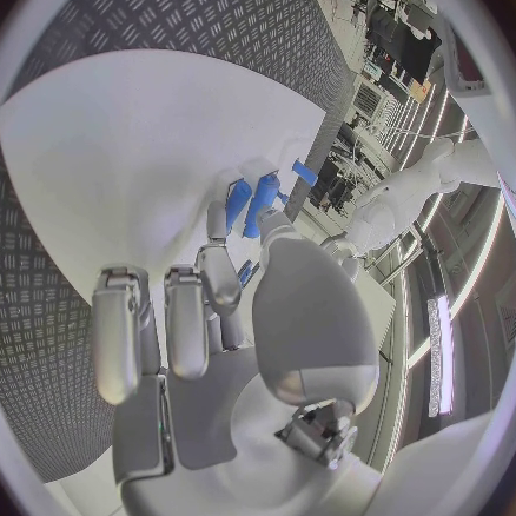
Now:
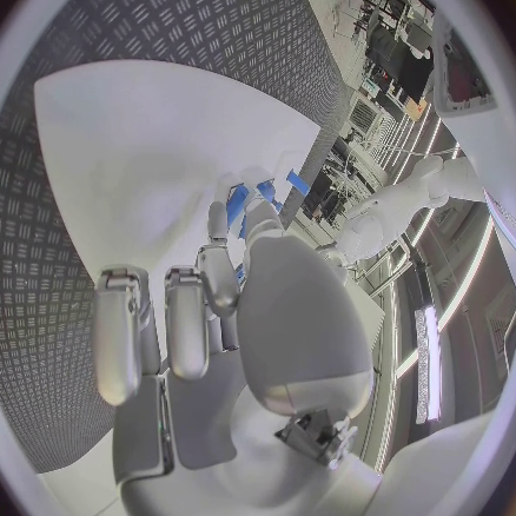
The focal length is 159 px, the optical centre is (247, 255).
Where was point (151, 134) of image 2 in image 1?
[129, 136]
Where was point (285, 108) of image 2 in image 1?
[287, 92]
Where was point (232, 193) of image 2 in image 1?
[232, 190]
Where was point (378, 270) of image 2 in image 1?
[388, 257]
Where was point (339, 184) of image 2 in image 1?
[346, 170]
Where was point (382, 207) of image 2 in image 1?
[393, 194]
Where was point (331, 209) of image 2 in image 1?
[339, 196]
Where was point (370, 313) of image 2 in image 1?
[380, 303]
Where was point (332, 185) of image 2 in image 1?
[339, 172]
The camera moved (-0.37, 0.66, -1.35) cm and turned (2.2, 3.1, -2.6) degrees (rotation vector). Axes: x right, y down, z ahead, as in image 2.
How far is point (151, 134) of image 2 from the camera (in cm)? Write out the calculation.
Match in image 1: (129, 136)
Lens distortion: too large to triangulate
Estimated depth ≈ 6.3 cm
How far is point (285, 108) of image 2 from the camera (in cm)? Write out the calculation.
Match in image 1: (287, 92)
Lens distortion: too large to triangulate
Estimated depth ≈ 14.3 cm
